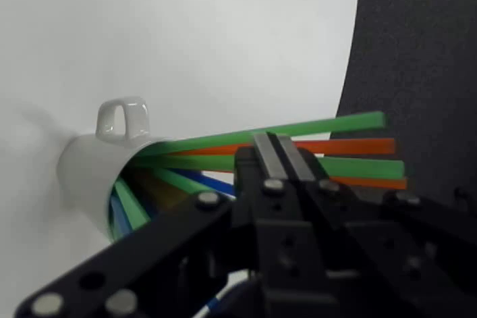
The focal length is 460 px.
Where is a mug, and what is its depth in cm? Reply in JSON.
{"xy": [97, 153], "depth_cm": 34.6}
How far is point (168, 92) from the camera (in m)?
0.462
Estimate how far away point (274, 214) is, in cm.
11.0
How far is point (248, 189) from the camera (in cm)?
12.6
